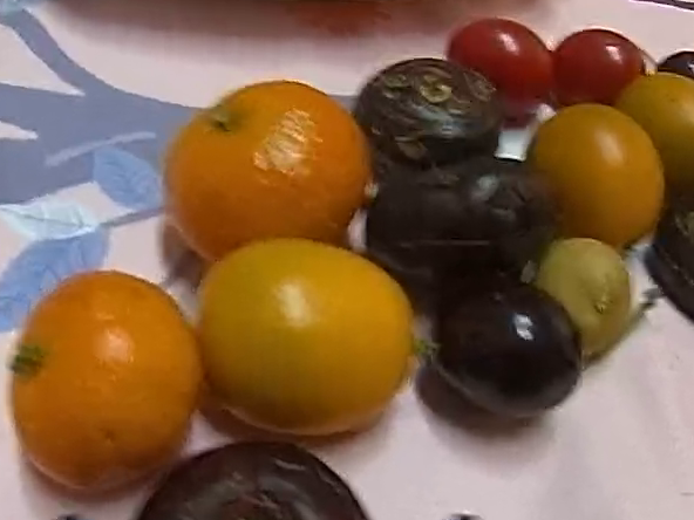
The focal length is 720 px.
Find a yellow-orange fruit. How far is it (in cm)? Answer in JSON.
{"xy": [305, 337], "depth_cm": 12.1}
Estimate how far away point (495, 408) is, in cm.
13.2
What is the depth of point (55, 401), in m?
0.110
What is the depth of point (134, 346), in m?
0.114
